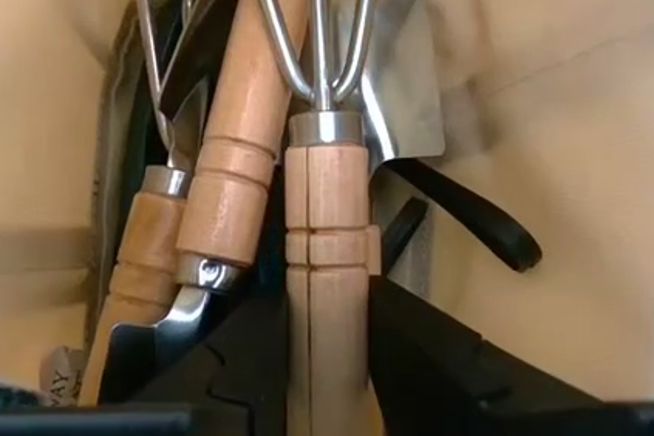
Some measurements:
Query: What two moves in the plane normal to the approach direction would put the TCP in line with the pale wooden handle near (143, 282)?
Result: 3.6 cm left and 0.7 cm up.
Query: teleop check: sideways distance from claw to the wooden tool handle near (232, 173)?
Result: About 1.8 cm left.
Query: How much higher or lower than the tool line is the wooden tool handle near (232, 173), as seen by the wrist camera?
Result: Approximately 2.7 cm up.
